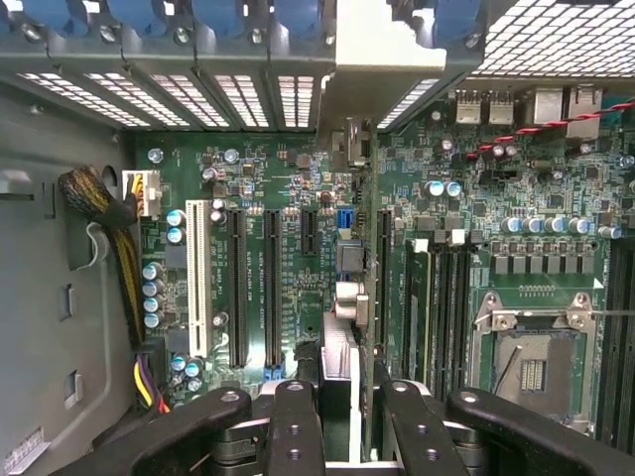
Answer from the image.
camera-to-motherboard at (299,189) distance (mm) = 221
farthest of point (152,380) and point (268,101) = point (152,380)
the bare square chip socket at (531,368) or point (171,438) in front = point (171,438)
